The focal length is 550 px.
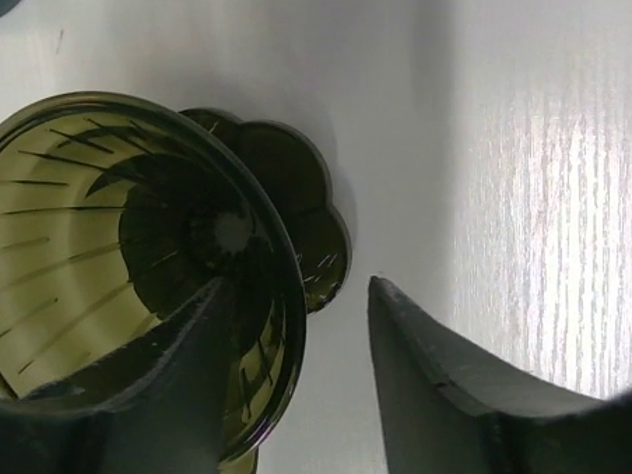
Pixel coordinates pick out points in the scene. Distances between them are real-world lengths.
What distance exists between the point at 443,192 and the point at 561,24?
0.207ft

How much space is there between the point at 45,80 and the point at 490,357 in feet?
0.690

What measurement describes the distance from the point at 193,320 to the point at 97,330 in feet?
0.299

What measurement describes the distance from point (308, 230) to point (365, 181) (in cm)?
2.7

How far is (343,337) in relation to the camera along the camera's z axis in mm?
212

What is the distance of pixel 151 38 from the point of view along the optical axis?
8.10 inches

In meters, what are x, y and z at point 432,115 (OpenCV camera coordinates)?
(0.039, -0.041, 0.185)

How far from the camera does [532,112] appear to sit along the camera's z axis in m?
0.176

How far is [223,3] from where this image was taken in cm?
19.5

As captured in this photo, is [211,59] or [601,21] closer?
[601,21]

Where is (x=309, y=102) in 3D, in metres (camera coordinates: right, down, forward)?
(-0.002, -0.048, 0.195)

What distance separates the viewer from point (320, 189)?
0.646 feet

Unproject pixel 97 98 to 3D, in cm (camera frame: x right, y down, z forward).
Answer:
(-5.3, -3.3, 12.9)

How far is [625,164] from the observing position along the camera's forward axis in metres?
0.173

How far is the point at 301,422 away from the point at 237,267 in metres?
0.072

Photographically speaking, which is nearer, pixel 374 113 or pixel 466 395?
pixel 466 395

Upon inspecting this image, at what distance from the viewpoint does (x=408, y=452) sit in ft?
0.323

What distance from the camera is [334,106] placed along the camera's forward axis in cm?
19.3

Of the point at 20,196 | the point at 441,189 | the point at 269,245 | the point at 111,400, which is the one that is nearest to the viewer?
the point at 111,400

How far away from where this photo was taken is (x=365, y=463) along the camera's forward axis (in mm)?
223

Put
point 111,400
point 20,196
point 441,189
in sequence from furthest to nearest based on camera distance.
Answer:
point 441,189 > point 20,196 > point 111,400

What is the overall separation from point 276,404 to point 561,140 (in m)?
0.122

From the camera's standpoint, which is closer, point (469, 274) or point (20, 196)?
point (20, 196)
